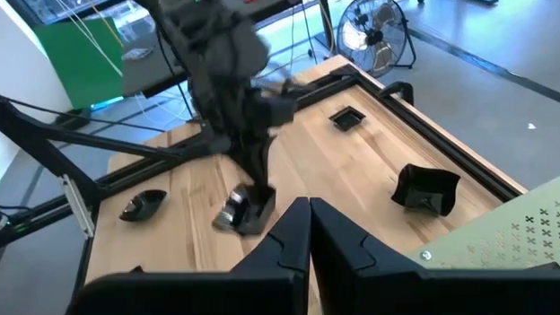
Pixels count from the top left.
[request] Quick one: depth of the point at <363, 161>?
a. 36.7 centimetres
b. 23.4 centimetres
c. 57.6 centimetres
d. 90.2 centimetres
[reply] c. 57.6 centimetres
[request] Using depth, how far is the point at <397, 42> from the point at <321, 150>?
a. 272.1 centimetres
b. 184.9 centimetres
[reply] b. 184.9 centimetres
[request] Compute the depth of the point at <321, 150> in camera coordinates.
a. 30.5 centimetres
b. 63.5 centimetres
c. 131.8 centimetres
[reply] b. 63.5 centimetres
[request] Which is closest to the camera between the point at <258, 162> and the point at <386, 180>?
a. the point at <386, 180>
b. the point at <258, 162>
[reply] b. the point at <258, 162>
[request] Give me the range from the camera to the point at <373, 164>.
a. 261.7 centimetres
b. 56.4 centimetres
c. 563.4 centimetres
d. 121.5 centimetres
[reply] b. 56.4 centimetres
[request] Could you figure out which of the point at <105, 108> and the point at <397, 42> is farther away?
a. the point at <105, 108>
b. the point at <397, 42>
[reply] a. the point at <105, 108>
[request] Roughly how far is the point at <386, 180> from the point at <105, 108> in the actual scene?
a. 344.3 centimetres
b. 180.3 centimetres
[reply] a. 344.3 centimetres
